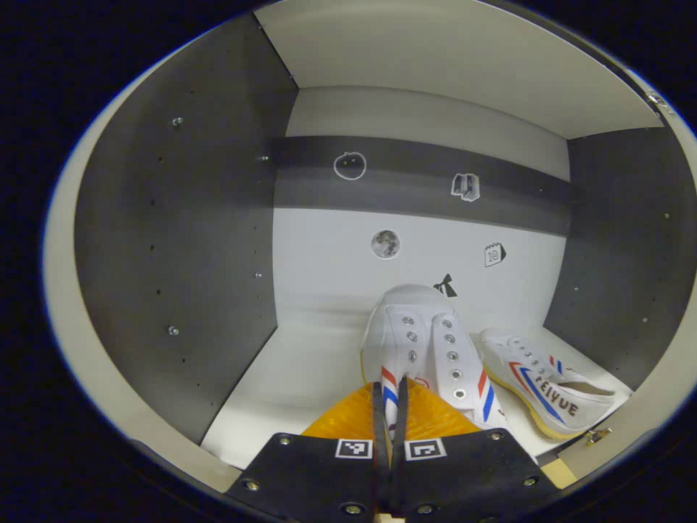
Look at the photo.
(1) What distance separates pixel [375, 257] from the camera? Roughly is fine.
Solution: 14in
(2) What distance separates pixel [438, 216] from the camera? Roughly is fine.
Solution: 13in
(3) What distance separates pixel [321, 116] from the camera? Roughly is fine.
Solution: 12in
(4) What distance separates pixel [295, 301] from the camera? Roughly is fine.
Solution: 15in
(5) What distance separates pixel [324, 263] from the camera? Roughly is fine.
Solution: 14in
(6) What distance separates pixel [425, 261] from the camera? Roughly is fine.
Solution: 14in
